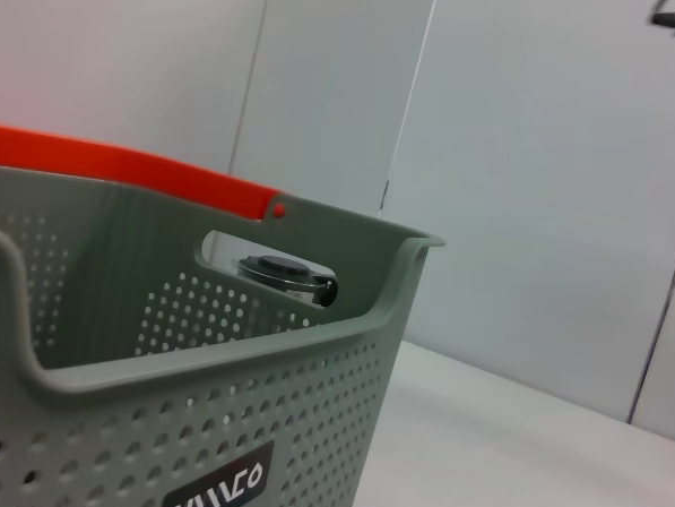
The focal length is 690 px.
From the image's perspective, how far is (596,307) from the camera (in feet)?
2.711

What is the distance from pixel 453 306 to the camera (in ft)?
2.985

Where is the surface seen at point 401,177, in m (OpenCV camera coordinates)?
(0.087, -0.103, 0.932)

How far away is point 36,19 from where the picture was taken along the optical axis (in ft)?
1.488

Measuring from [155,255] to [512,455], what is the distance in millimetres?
366

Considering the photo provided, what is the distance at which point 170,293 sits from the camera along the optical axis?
474mm

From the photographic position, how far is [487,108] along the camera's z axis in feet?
2.860

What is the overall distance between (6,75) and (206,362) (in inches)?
13.25

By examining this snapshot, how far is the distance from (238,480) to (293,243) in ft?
0.694

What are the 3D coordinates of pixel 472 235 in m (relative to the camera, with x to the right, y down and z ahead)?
(0.174, -0.023, 0.892)

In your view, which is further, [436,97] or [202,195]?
[436,97]

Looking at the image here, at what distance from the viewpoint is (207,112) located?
0.599 metres

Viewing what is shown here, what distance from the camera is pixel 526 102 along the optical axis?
0.850m

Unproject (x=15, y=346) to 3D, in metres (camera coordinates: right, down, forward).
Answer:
(-0.068, 0.020, 0.146)

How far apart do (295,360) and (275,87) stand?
464 millimetres

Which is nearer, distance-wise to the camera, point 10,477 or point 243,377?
point 10,477

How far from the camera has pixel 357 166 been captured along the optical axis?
84.6 centimetres

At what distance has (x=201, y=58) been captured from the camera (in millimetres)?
579

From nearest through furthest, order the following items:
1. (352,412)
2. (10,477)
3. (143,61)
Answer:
(10,477) < (352,412) < (143,61)

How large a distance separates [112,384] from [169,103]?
42.9 cm

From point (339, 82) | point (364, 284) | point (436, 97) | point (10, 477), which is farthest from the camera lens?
point (436, 97)

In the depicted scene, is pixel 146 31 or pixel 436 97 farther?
pixel 436 97

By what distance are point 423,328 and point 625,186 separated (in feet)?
1.012
